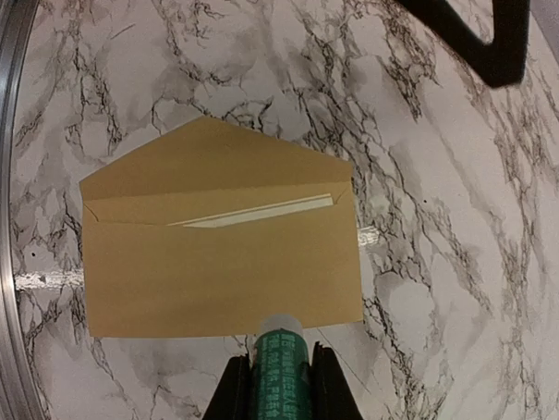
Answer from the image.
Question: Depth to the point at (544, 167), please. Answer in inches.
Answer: Approx. 11.2 in.

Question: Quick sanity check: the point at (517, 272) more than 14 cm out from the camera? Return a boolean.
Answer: True

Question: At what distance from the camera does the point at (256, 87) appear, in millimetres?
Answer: Approx. 256 mm.

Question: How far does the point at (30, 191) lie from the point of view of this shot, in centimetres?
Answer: Approx. 22.2 cm.

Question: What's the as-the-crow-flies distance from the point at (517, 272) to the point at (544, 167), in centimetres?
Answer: Approx. 13.4 cm.

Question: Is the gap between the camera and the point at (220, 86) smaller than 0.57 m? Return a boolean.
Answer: True

